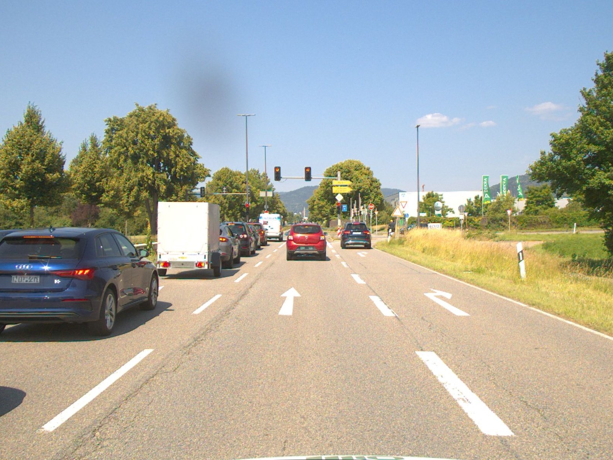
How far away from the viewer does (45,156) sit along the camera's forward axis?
48229 millimetres

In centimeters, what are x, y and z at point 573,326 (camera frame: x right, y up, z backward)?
(407, -140, -936)

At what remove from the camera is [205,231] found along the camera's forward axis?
17.2 metres

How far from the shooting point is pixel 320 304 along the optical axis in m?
11.9

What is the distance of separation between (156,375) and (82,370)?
862 millimetres

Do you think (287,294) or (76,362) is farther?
(287,294)

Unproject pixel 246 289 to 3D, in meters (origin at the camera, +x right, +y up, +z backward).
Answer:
(-1.43, -1.35, -14.76)

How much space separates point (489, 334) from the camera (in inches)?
343

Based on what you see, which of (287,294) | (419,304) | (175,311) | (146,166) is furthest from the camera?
(146,166)

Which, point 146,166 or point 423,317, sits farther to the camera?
point 146,166

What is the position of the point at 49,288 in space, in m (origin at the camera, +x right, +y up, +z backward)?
(-3.26, -0.70, -7.94)

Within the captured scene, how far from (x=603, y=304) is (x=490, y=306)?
2.03 metres

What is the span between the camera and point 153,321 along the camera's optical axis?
991cm

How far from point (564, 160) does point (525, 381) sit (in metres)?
21.6

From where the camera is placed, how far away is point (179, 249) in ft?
56.4

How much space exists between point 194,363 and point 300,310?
168 inches

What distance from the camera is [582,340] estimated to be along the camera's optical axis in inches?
324

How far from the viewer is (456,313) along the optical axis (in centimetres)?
1073

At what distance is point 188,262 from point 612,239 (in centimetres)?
2022

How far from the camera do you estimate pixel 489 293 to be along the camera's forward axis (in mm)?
13817

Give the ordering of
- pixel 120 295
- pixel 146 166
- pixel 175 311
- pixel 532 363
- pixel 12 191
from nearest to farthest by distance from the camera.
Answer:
pixel 532 363, pixel 120 295, pixel 175 311, pixel 12 191, pixel 146 166

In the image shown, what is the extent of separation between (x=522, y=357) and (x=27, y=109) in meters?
49.0

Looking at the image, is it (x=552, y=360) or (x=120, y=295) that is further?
(x=120, y=295)
